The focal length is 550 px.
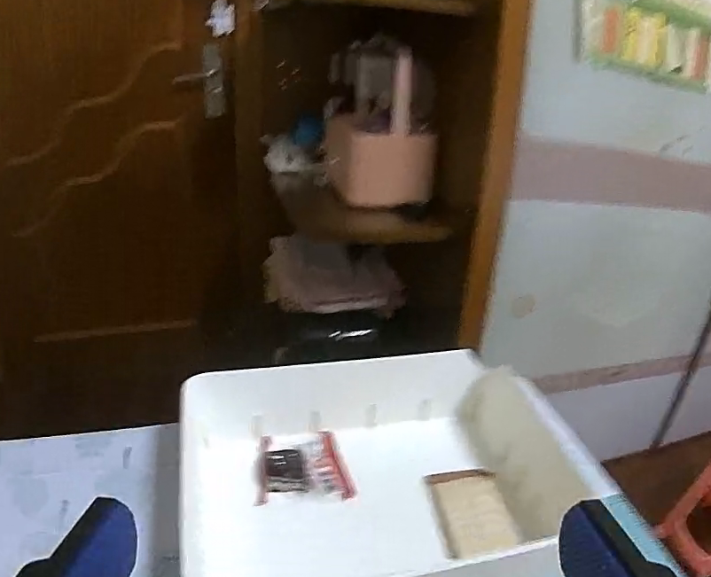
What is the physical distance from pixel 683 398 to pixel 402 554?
4.399 ft

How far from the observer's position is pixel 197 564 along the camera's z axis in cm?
31.0

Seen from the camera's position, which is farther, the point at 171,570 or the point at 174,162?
the point at 174,162

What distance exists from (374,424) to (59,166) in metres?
1.166

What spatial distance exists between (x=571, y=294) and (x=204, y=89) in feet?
3.269

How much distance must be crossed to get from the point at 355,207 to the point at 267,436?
61.5 centimetres

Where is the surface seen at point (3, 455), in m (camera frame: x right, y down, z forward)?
(-0.375, 0.166, 0.472)

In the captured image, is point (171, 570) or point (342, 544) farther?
point (342, 544)

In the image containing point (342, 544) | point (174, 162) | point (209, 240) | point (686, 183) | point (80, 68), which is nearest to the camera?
point (342, 544)

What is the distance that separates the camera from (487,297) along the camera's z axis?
0.995 metres

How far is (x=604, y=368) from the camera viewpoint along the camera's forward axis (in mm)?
1209

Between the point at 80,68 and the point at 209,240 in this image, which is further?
the point at 209,240

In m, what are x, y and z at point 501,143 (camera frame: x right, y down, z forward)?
(0.238, -0.242, 0.853)

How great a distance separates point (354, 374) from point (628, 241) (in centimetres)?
80.3

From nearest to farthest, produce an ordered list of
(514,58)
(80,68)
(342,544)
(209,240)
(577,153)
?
(342,544)
(514,58)
(577,153)
(80,68)
(209,240)

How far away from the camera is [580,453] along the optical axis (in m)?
0.540

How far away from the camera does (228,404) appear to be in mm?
500

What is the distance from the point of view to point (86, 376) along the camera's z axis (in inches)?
60.96

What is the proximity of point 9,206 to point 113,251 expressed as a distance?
0.333m

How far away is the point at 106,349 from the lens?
1.531 metres

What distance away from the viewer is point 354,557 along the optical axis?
16.26 inches

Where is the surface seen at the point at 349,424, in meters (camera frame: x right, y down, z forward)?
(-0.006, 0.139, 0.547)

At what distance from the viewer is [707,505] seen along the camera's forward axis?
1.213 metres
